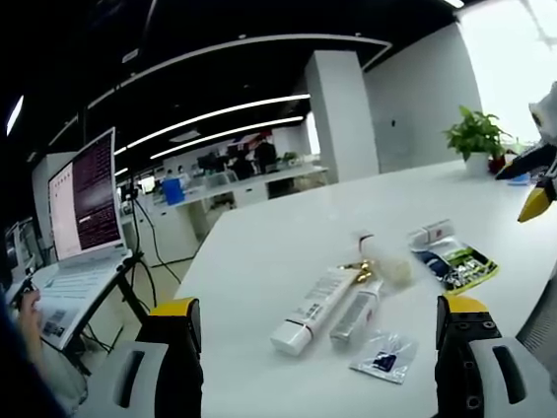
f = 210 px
Along the camera's viewing axis, the spot at pixel <333, 110> is 8.5 feet out.
Along the camera's viewing axis, the spot at pixel <424, 357> is 0.5 feet out.
Between the spot at pixel <433, 138> and the spot at pixel <425, 244>, the one that lies farther from the camera is the spot at pixel <433, 138>.
The spot at pixel <379, 85> has a depth from the camera of 9.5 feet.
The segment joining the spot at pixel <143, 223> and the spot at pixel <333, 110> has a length of 9.8 feet.
The distance from the camera to the spot at pixel <334, 104> is 8.4 feet.
In camera coordinates, the spot at pixel <143, 223> has a depth of 7.8 feet.
